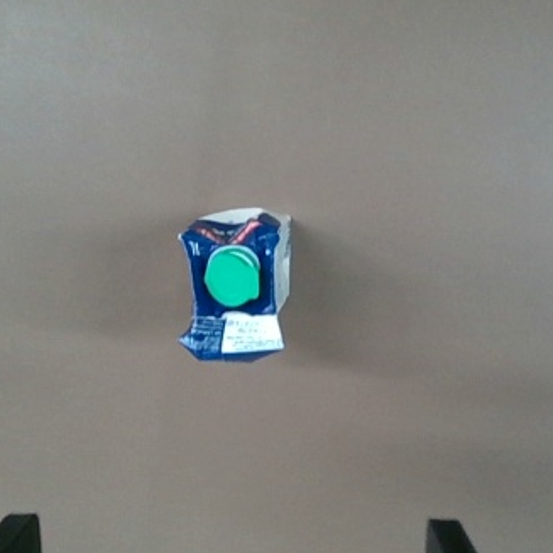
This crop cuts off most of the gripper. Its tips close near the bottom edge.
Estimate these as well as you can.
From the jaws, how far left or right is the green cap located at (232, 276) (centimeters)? Left: 1.6 centimeters
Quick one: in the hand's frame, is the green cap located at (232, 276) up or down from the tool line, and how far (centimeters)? Up: 4.7 centimeters
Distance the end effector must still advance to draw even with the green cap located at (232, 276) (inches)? 8.5 inches
